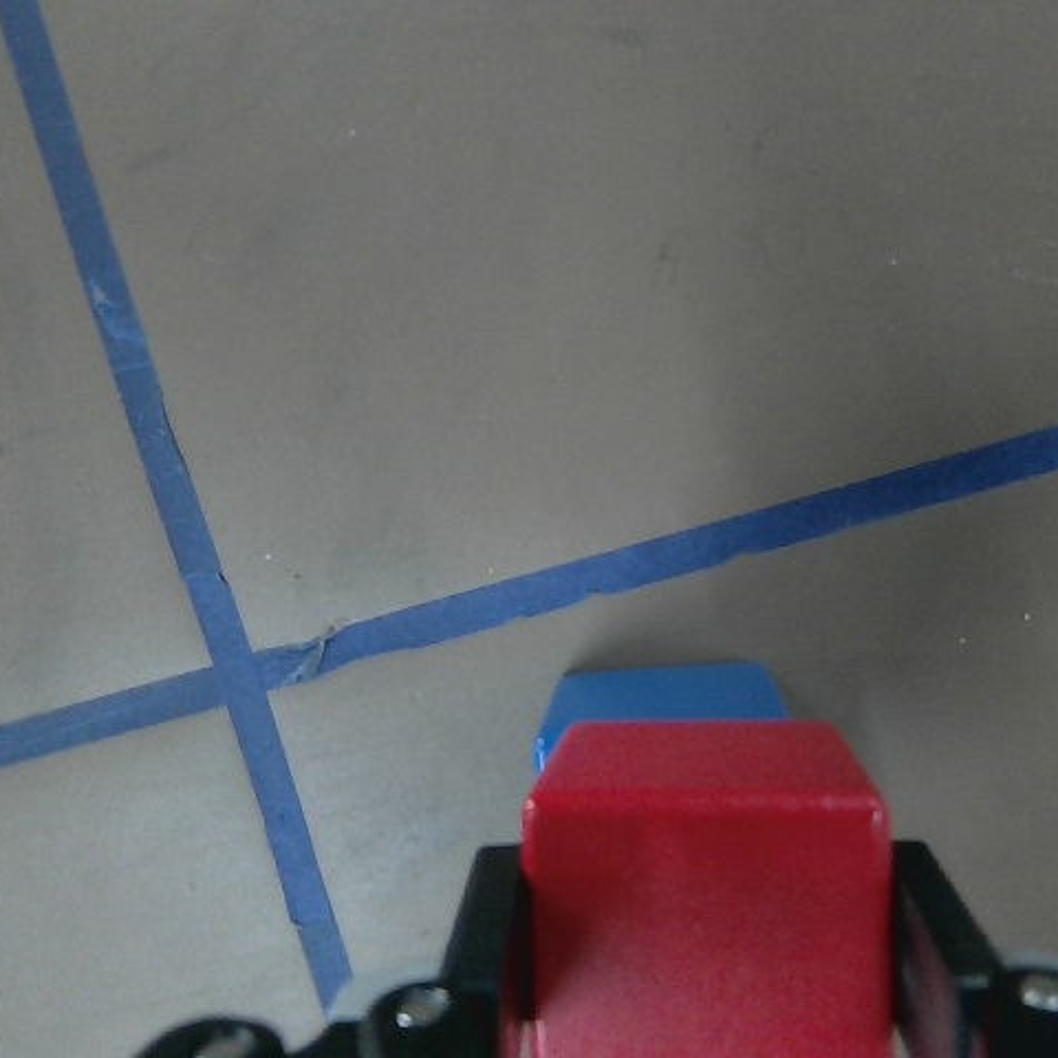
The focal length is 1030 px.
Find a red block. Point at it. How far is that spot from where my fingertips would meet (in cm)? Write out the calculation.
Where the fingertips would meet: at (699, 898), depth ≈ 16.0 cm
Red block: at (704, 860), depth ≈ 14.6 cm
Forward = object depth − fingertip depth = 14.6 − 16.0 = -1.4 cm
Right of the fingertips ≈ 0.0 cm
Down from the fingertips ≈ -1.0 cm
Total distance = √(forward² + right² + down²) = √((-1.4)² + 0.0² + (-1.0)²) = 1.7 cm
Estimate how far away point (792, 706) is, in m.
0.238
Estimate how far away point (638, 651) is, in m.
0.238
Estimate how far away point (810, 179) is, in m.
0.226
